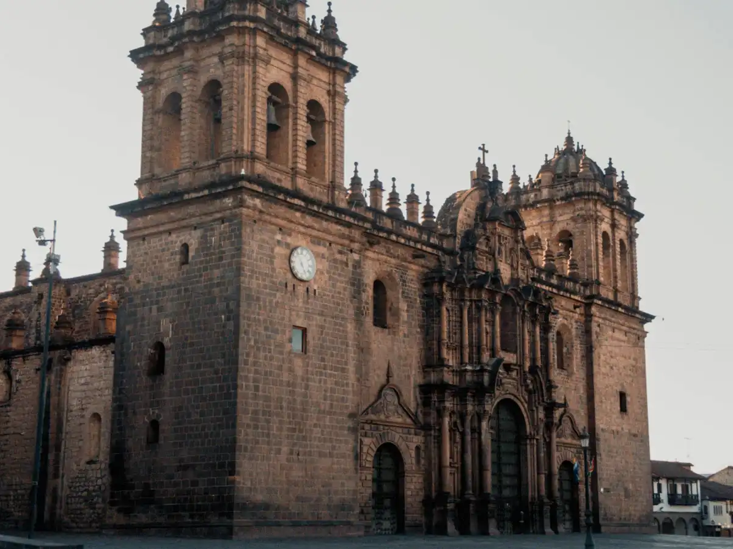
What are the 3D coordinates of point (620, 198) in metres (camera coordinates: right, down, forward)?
(10.78, -3.25, 46.07)

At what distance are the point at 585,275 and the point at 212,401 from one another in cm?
2172

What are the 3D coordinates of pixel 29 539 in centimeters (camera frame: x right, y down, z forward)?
(-668, 526, 2151)

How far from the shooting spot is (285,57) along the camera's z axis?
29564 millimetres

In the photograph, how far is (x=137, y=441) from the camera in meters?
27.6

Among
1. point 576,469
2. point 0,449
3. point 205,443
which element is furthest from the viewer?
point 576,469

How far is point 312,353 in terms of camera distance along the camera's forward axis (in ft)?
92.9

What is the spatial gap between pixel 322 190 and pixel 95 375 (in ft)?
27.4

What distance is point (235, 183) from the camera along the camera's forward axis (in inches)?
1059

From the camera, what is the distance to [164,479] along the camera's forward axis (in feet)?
87.7

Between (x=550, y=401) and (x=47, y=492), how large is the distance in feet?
55.9

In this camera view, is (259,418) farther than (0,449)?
No

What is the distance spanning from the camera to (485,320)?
35.2m

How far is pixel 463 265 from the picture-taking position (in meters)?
35.1

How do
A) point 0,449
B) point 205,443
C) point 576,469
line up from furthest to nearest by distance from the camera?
point 576,469, point 0,449, point 205,443

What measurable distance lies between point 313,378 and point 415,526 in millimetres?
6792

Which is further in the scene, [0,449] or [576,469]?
[576,469]

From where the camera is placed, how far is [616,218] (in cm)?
4557

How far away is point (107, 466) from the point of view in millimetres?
28872

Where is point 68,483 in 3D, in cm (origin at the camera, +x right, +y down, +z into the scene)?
(-842, 590, 3061)

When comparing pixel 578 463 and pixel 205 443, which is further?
pixel 578 463

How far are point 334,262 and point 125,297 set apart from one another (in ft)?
18.6

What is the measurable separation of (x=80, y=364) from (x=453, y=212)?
13.1 meters
